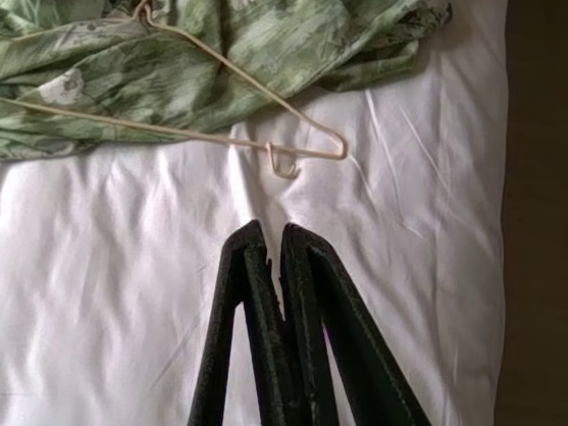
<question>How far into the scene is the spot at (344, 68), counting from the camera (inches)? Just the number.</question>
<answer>25</answer>
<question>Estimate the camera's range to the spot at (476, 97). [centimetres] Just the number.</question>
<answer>65</answer>
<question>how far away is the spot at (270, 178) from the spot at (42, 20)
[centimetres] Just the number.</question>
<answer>26</answer>
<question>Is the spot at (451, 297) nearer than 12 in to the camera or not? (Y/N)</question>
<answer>N</answer>
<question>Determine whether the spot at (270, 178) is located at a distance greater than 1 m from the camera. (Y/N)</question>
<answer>N</answer>
